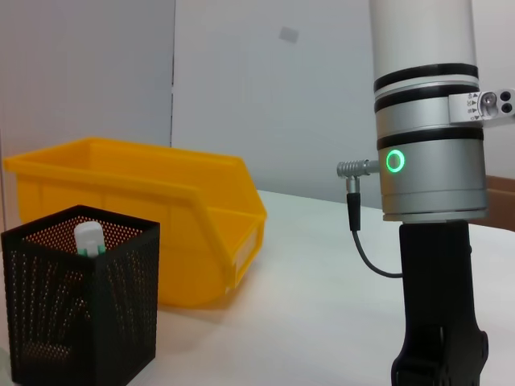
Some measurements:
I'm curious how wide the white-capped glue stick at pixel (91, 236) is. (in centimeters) 1.5 cm
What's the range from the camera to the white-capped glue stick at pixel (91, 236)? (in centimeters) 28.1 cm
